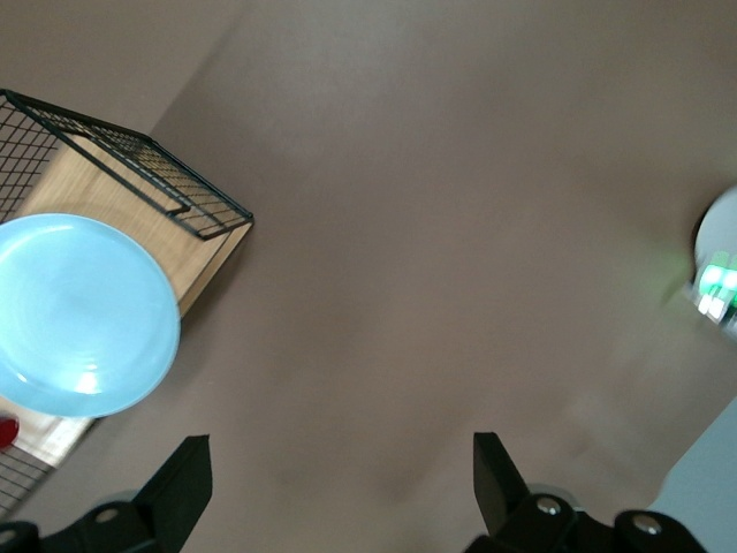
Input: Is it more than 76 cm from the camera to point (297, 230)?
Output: no
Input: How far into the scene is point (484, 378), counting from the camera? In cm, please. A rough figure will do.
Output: Its depth is about 64 cm.
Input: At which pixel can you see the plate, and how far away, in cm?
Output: (81, 313), 40 cm
